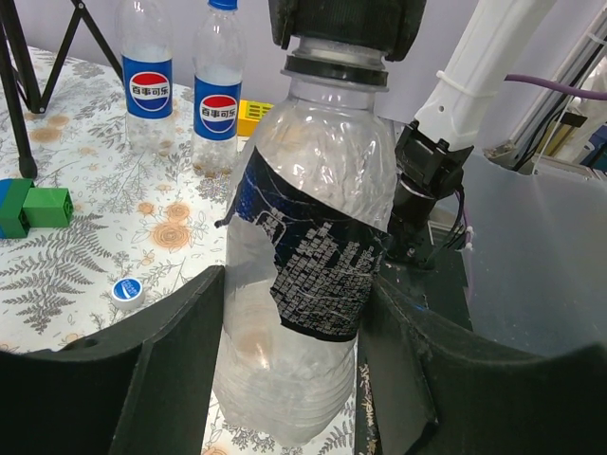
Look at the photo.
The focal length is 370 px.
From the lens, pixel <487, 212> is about 62.2 cm away.
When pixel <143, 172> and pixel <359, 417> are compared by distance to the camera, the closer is pixel <359, 417>.
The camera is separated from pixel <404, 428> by 8.6 cm.
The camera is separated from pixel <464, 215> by 58.9 cm.
